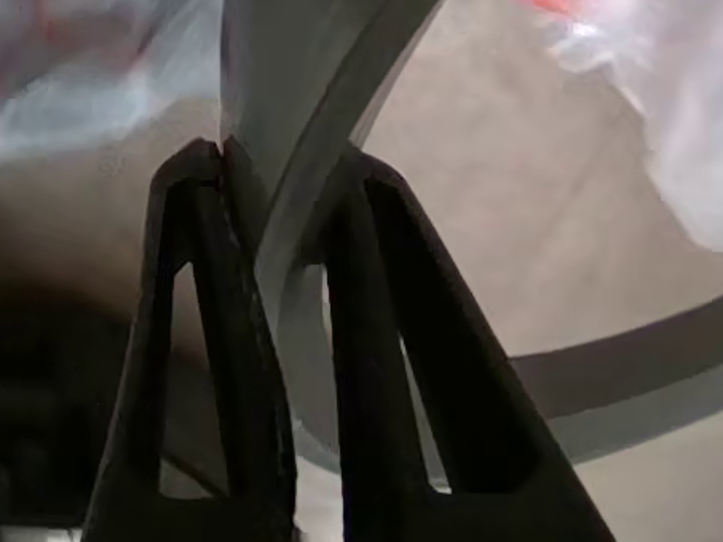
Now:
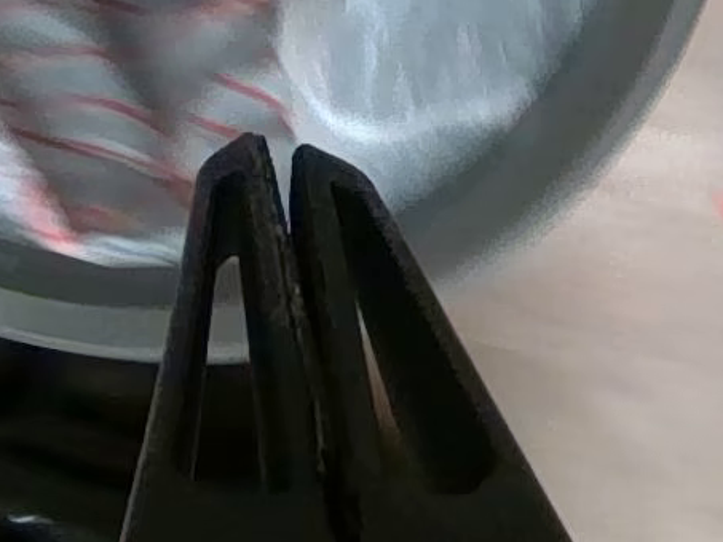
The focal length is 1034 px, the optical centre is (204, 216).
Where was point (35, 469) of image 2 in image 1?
out of view
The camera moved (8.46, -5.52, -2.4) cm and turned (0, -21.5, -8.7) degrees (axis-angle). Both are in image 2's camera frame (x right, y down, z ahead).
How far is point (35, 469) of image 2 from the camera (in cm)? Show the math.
In image 1: out of view, so can't triangulate
Depth ≈ 50.1 cm
